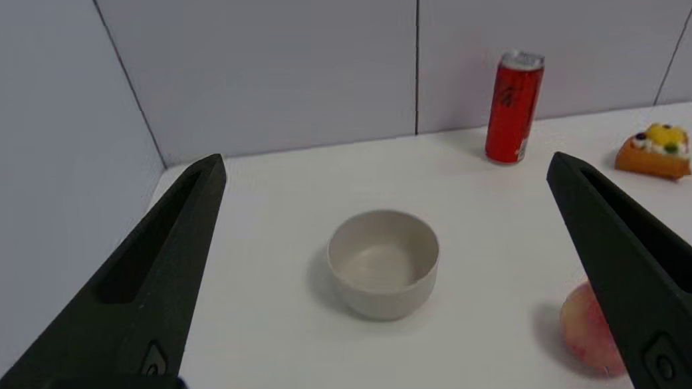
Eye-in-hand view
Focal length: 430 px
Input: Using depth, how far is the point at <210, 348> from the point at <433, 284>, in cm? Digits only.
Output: 22.4
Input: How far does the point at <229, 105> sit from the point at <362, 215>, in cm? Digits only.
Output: 29.3
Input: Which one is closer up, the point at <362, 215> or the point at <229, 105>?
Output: point at <362, 215>
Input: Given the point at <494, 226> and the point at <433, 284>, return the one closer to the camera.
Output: point at <433, 284>
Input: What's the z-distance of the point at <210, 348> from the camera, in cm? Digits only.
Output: 41.8
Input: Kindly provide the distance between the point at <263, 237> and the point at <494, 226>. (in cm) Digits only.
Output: 28.0
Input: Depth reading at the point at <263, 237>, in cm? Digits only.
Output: 53.3
